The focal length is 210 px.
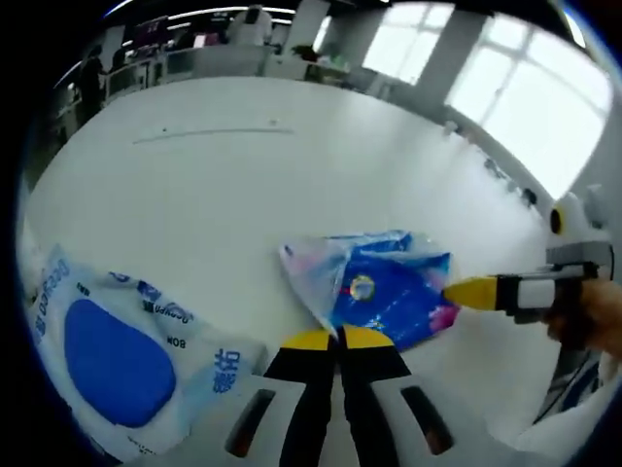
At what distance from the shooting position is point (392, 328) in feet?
0.42

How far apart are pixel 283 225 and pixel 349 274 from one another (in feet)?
0.25

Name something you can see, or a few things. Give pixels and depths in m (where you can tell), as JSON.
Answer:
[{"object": "white table", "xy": [243, 185], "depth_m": 0.195}, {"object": "white wipes pack", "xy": [117, 355]}, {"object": "blue pouch", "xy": [384, 287], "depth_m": 0.143}]

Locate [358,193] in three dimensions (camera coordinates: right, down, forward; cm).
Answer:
(3.2, -5.5, 24.1)

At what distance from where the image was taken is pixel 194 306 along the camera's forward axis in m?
0.11

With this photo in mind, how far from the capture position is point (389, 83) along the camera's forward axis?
2.06 metres

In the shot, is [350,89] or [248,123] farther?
[350,89]

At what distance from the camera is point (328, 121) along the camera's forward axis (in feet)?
1.26

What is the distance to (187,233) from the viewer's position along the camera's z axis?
142 millimetres

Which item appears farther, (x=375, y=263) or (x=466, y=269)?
(x=466, y=269)

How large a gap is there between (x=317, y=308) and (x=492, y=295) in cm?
13.5

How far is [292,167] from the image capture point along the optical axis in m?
0.24

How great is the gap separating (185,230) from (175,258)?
2.9 cm

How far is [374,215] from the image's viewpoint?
223 mm

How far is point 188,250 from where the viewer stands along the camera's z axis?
13.4 centimetres

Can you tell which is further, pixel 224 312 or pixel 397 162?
pixel 397 162

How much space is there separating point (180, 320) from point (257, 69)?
9.515 feet

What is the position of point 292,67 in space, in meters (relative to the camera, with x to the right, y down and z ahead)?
(-0.560, -2.426, 2.123)
